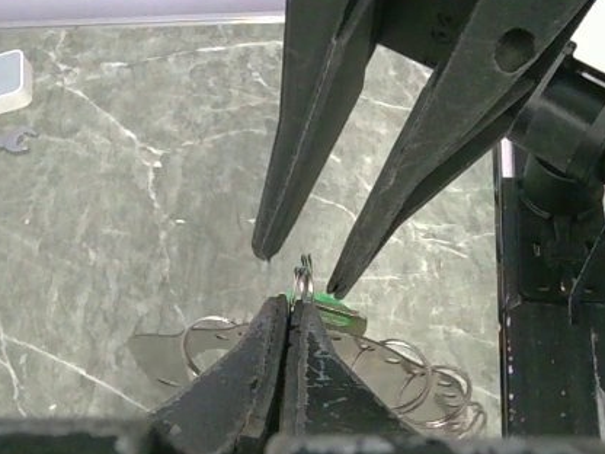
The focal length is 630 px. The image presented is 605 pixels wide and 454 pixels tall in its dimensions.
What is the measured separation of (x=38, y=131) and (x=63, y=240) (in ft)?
0.484

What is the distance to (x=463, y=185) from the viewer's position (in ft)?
1.807

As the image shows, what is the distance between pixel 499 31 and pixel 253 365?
0.276ft

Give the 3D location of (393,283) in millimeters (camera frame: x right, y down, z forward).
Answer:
(75, 46, 512)

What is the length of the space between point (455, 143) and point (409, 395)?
349 millimetres

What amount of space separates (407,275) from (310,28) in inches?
15.25

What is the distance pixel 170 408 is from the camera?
85mm

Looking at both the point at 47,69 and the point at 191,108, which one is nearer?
the point at 191,108

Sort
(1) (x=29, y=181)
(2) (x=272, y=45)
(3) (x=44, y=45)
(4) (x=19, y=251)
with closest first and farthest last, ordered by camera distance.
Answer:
1. (4) (x=19, y=251)
2. (1) (x=29, y=181)
3. (2) (x=272, y=45)
4. (3) (x=44, y=45)

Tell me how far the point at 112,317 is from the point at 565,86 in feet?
1.290

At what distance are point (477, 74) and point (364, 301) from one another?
38.4cm

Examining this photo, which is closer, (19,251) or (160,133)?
(19,251)

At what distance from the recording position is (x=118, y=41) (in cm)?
72.1

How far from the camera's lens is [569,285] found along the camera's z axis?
475 millimetres

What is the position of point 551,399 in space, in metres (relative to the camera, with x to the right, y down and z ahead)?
(0.179, 0.124, 0.442)

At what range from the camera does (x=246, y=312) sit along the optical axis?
1.700ft

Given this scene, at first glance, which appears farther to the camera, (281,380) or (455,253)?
(455,253)

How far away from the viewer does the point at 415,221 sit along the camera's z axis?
0.538 metres

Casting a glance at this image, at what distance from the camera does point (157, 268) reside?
55.4cm

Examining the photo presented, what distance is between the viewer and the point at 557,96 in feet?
1.324

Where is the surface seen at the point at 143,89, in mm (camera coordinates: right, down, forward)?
(-169, -146, 674)

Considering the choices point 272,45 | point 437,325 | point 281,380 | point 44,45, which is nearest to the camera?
point 281,380

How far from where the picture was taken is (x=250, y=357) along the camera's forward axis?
0.345ft
